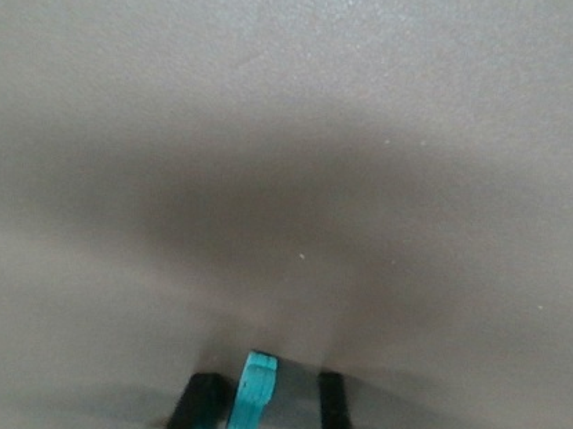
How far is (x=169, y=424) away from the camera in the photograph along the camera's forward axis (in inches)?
5.21

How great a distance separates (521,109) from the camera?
0.135 metres

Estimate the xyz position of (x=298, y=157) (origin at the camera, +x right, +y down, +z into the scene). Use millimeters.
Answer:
(3, -15, 139)

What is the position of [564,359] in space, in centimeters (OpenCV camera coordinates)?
(8.0, 4.2, 15.3)

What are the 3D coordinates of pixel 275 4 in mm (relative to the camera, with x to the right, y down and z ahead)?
(-3, -51, 129)

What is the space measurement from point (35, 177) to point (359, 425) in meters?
0.116

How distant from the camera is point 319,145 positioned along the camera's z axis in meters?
0.138

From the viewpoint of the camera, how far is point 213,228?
0.474 ft

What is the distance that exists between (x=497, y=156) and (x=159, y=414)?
121mm

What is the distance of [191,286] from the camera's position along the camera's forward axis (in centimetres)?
14.9

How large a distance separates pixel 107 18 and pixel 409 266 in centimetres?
10.1

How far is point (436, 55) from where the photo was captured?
0.131 m

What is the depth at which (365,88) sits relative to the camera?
134mm

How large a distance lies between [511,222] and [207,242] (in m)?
0.082

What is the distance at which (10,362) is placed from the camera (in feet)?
0.514

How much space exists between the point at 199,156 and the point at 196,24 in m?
0.033

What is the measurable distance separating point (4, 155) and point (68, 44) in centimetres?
3.4

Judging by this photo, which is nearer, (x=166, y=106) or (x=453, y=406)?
(x=166, y=106)

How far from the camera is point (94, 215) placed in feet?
0.473

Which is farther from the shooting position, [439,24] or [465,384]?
[465,384]
